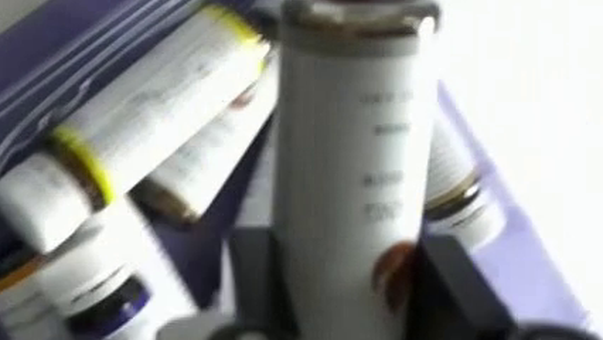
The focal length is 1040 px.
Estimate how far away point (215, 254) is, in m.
0.299
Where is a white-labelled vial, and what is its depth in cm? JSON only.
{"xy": [196, 70], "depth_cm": 26.1}
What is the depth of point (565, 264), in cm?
35.1
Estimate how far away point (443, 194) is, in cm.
31.0
